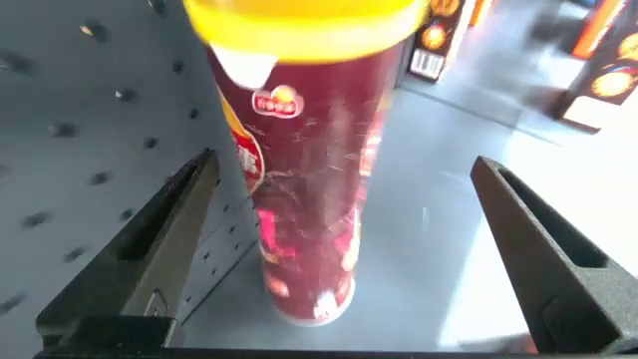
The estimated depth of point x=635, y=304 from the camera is 6.8cm.
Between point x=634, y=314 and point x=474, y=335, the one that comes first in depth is point x=634, y=314.
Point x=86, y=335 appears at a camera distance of 6.1cm.
